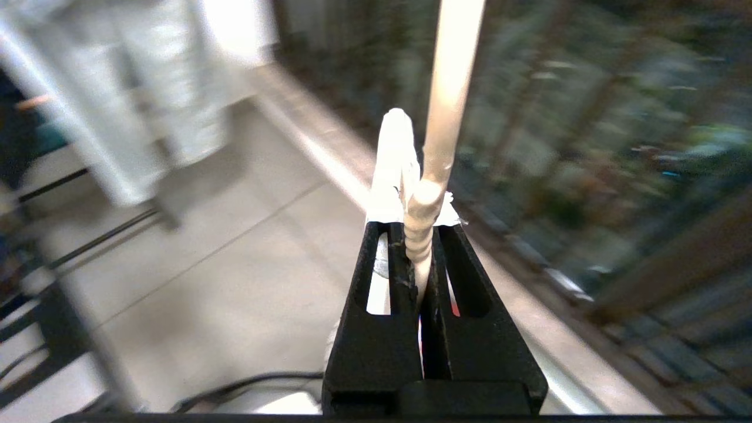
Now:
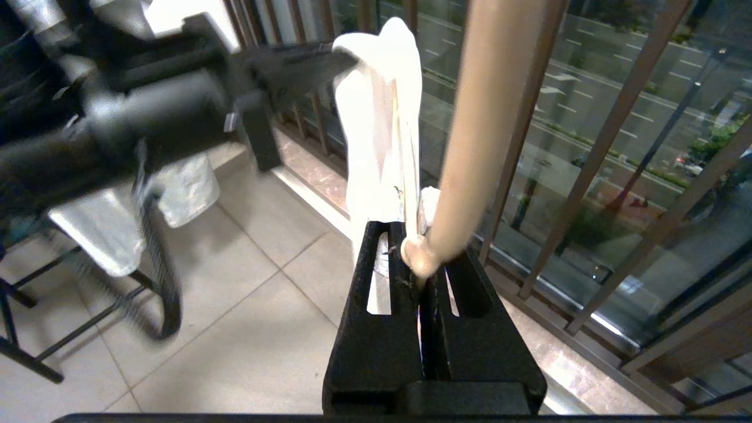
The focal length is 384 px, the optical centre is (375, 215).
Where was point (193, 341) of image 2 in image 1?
[196, 265]
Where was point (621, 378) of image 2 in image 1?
[572, 323]
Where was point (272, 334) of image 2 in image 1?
[270, 267]
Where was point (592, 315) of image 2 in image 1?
[555, 270]
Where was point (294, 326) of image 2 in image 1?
[291, 262]
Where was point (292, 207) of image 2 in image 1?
[295, 154]
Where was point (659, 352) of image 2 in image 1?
[604, 303]
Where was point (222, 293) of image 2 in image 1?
[224, 226]
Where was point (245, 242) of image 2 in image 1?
[248, 182]
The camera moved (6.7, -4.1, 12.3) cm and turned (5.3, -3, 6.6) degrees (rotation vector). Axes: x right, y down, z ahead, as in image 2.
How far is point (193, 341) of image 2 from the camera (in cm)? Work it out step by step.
Same point in image 1: (196, 265)
Lens distortion: small
Corrected for the turn = (196, 265) rotated by (-5.3, 3, -6.6) degrees = (226, 319)
Disparity in x = 226 - 193 = 33 px
Pixels from centre = 226 - 375 = -149 px
Depth = (focal length * move right - pixels from centre * move ahead) / disparity = (384 * 6.7 - (-149) * 12.3) / 33 = (2572.8 - (-1832.7)) / 33 = 4405.5 / 33 = 133.5 cm
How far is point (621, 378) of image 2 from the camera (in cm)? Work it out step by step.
Same point in image 1: (572, 323)
Lens distortion: small
Corrected for the turn = (572, 323) rotated by (-5.3, 3, -6.6) degrees = (618, 340)
Disparity in y = 340 - 378 = -38 px
Pixels from centre = 340 - 215 = 125 px
Depth = (focal length * move down - pixels from centre * move ahead) / disparity = (384 * (-4.1) - 125 * 12.3) / (-38) = (-1574.4 - 1537.5) / (-38) = -3111.9 / (-38) = 81.9 cm
